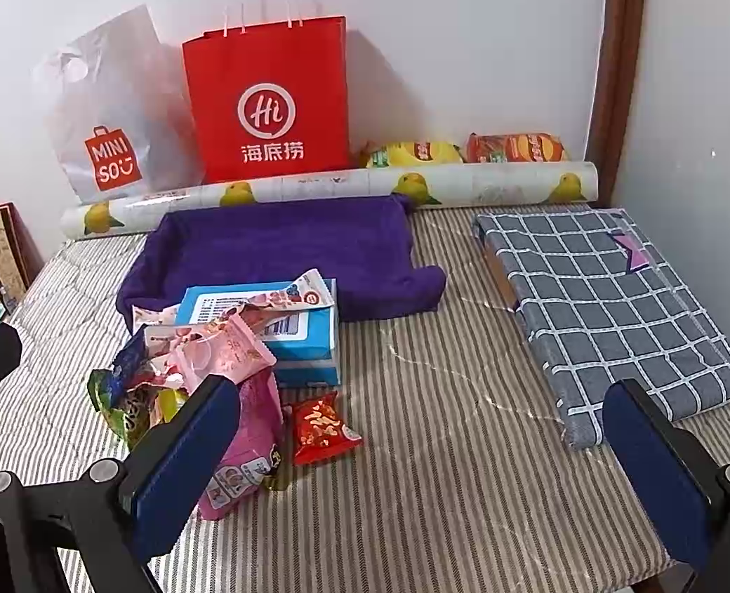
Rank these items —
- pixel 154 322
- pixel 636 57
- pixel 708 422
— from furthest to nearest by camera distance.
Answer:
pixel 636 57 > pixel 154 322 > pixel 708 422

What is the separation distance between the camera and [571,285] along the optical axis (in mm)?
436

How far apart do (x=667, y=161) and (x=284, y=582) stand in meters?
0.745

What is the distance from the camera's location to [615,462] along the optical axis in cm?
30.6

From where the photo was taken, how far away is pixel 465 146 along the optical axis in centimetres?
73.0

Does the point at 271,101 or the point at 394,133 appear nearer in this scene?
the point at 271,101

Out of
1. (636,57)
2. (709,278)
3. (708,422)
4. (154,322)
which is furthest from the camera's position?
(636,57)

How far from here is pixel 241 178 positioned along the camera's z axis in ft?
2.089

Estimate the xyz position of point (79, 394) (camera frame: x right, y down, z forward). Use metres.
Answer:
(-0.316, 0.113, 0.392)

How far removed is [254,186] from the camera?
58.7 cm

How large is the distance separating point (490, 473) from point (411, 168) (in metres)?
0.426

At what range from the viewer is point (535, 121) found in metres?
0.705

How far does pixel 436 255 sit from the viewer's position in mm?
546

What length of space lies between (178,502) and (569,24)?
815 mm

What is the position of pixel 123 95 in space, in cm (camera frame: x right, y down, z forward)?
(-35.4, -27.0, 49.5)

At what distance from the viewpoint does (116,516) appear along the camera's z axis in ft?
0.208

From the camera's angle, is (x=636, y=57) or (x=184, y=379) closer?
(x=184, y=379)

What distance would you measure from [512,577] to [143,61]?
2.371ft

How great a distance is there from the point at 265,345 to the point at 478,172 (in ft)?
1.366

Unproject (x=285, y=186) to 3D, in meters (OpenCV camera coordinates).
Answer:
(-0.114, -0.152, 0.589)

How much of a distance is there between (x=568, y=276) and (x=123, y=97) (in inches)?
24.94

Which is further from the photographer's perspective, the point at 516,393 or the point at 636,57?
the point at 636,57

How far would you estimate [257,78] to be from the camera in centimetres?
52.7
